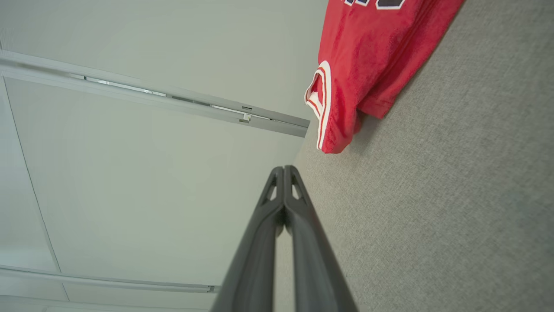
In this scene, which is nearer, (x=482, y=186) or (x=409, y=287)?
(x=482, y=186)

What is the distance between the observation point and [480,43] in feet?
0.411

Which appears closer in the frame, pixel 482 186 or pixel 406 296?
pixel 482 186

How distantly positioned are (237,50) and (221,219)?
26.32 inches

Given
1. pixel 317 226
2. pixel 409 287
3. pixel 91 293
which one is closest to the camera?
pixel 317 226

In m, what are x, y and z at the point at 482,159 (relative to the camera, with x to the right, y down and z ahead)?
(0.117, 0.003, 0.116)

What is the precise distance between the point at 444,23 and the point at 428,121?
0.074 metres

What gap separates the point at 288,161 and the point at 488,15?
2.387 ft

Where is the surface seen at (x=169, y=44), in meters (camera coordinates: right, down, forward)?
(-0.310, -0.318, 0.610)

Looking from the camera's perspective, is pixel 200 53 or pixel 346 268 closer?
pixel 346 268

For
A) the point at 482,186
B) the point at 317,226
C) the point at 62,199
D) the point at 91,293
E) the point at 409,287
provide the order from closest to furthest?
the point at 317,226, the point at 482,186, the point at 409,287, the point at 62,199, the point at 91,293

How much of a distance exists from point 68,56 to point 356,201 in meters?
0.831

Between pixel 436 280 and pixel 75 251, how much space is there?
1229 mm

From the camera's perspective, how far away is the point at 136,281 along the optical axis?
0.990m

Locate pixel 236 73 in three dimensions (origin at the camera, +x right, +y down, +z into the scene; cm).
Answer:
(-12.5, -25.8, 67.5)

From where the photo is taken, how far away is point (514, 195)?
0.102 meters

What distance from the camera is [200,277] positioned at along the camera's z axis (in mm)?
1064

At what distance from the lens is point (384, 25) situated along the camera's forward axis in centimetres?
17.9

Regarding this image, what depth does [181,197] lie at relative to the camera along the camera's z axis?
2.757ft

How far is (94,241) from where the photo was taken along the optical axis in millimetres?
850

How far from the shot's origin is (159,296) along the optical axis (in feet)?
3.432

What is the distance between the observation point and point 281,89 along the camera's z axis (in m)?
0.720

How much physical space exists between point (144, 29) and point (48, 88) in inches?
13.43
